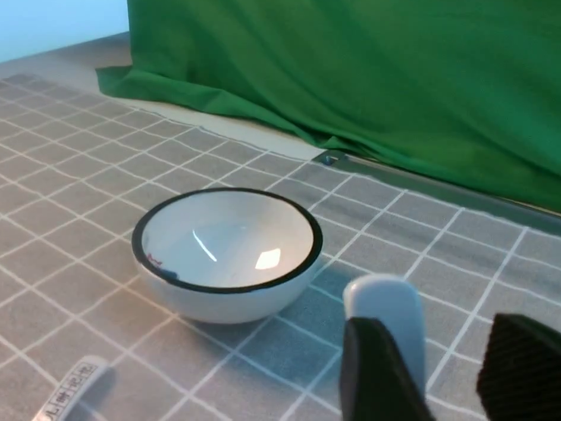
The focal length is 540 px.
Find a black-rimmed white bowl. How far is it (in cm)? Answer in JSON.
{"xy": [229, 241], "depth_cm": 35.8}
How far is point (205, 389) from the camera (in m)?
0.287
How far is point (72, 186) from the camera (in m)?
0.477
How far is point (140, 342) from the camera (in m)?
0.317
